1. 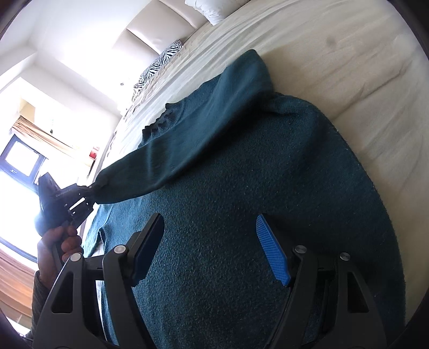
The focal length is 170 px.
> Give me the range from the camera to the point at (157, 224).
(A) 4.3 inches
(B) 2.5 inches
(A)
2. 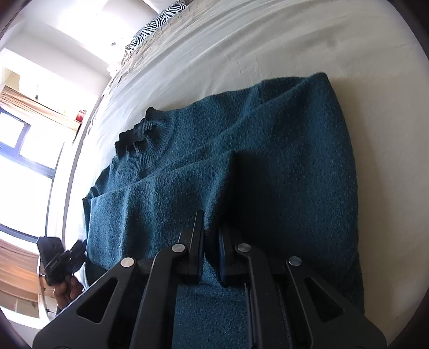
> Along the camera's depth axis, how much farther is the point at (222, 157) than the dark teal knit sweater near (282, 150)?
0.9 inches
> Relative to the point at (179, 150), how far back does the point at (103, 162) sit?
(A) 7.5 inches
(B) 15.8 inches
(A)
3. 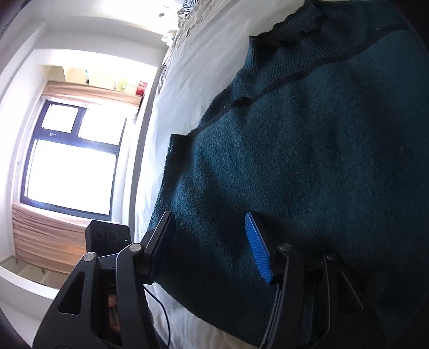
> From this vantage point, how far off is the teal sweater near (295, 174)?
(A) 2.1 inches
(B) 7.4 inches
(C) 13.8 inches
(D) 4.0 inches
(D)
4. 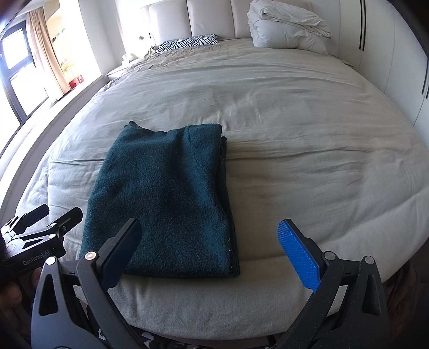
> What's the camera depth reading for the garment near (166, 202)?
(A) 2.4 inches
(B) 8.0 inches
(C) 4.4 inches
(B)
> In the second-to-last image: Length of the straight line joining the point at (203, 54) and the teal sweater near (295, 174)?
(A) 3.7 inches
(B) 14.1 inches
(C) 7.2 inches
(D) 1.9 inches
(B)
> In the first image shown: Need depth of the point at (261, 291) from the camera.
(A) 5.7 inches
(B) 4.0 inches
(B)
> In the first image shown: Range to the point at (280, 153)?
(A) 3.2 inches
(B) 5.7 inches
(B)
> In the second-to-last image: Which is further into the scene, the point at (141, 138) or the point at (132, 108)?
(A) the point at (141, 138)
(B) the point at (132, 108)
(B)
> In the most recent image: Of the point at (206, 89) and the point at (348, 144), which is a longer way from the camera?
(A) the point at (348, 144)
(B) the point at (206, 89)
(B)
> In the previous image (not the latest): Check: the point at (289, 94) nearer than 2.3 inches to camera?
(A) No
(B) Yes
(A)
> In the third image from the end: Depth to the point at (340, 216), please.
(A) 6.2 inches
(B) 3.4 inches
(B)
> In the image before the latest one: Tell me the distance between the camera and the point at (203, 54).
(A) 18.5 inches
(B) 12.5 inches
(B)
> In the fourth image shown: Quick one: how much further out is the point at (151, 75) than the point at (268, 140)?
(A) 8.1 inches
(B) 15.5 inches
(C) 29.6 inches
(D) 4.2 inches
(B)
